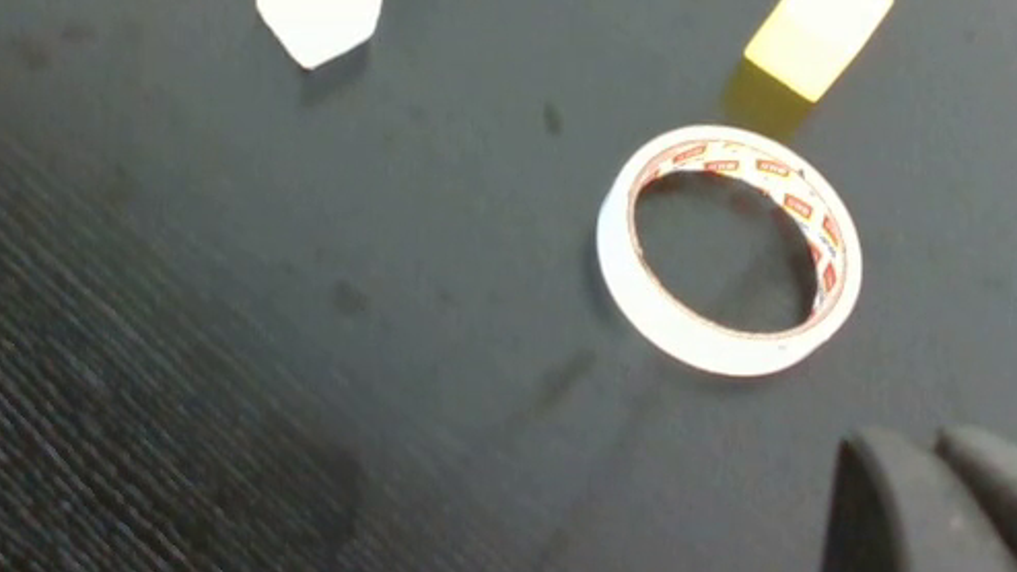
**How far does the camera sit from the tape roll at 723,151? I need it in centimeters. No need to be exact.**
Looks like 48 centimeters.

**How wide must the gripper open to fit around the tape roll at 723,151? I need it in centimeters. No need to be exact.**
It measures about 9 centimeters.

